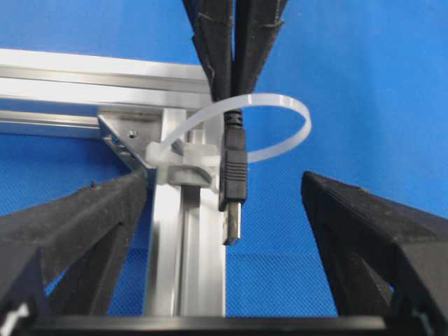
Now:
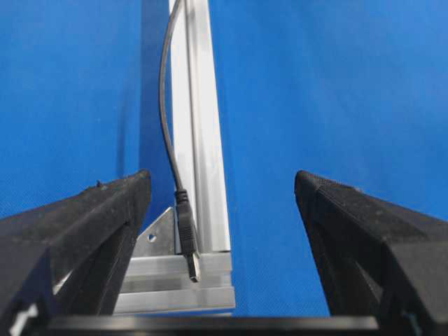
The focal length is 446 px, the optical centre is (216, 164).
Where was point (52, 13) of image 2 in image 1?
out of view
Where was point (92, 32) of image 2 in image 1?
out of view
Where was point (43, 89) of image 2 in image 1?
out of view
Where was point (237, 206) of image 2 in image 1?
out of view
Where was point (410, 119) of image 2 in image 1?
out of view
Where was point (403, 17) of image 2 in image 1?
out of view
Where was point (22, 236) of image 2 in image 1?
on the gripper
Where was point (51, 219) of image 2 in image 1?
on the gripper
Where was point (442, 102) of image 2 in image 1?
out of view
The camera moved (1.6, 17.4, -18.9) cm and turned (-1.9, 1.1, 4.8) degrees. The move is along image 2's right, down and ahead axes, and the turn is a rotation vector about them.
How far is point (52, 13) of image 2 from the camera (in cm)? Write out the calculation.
Same point in image 1: out of view, so can't triangulate
Depth ≈ 35.7 cm
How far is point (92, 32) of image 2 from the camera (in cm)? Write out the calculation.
Same point in image 1: out of view, so can't triangulate
Depth ≈ 34.9 cm
